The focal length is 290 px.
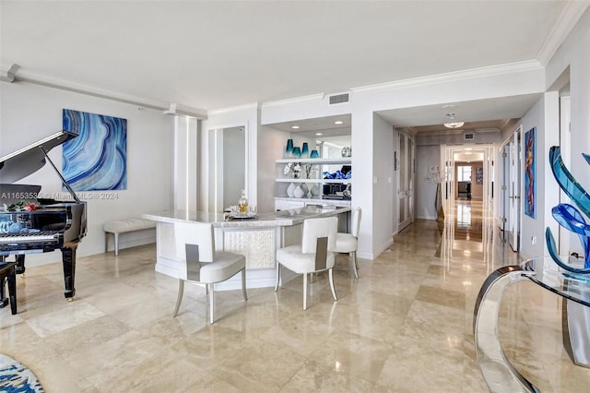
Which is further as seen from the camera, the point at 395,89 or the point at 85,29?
the point at 395,89

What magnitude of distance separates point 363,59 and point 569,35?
195cm

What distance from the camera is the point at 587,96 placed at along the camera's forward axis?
2307mm

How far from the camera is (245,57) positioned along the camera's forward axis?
3.54 m

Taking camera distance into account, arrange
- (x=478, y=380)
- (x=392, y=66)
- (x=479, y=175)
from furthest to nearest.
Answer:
(x=479, y=175), (x=392, y=66), (x=478, y=380)

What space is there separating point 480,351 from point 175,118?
6320mm

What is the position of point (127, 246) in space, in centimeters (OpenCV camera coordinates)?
(-323, 97, 552)

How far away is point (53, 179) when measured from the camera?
458cm

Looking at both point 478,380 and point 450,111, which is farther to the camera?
point 450,111

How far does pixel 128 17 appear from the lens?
2.68m

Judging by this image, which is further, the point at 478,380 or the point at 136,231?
the point at 136,231

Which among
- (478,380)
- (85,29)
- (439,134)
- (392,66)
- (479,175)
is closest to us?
(478,380)

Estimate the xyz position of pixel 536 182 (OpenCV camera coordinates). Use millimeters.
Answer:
(3414, -202, 4047)

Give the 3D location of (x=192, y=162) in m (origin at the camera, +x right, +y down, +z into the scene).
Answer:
(-2.30, -0.75, 6.39)

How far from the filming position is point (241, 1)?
95.2 inches

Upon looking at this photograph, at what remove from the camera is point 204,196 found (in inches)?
259

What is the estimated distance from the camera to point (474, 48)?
3.25m

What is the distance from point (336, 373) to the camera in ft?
6.41

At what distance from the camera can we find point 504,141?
7.43 metres

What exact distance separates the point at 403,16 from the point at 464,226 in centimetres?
681

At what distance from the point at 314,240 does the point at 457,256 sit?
3.23m

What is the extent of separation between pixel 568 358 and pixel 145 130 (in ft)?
22.2

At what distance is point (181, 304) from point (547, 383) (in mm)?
3124
